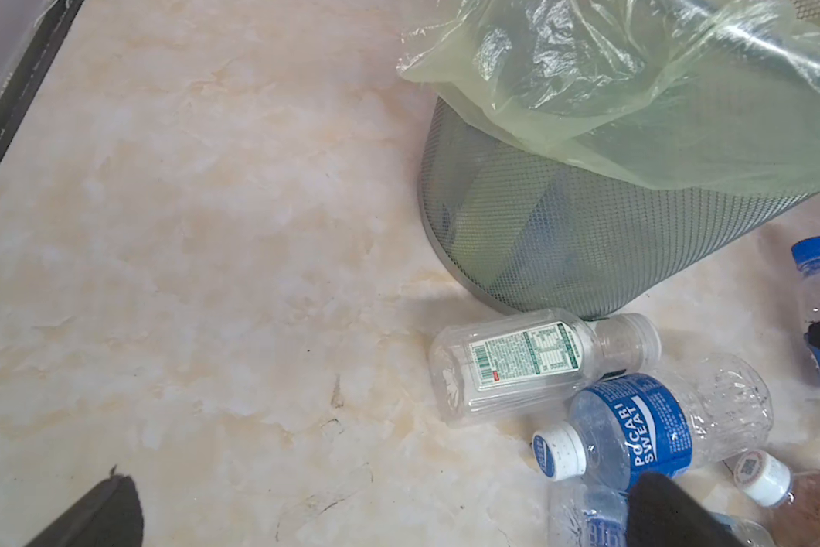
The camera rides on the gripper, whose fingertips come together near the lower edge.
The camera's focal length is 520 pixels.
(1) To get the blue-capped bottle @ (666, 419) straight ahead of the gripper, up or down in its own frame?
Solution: Down
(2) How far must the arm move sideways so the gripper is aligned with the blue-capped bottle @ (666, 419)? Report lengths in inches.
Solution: Right: 7.2 inches
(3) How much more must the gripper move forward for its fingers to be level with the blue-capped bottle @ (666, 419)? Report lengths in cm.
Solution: 17.3 centimetres
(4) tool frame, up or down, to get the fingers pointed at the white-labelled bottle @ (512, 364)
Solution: Down
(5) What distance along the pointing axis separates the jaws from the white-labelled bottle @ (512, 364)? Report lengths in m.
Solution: 0.195 metres
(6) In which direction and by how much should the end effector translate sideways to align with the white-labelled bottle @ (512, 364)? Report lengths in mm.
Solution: Right: 89 millimetres
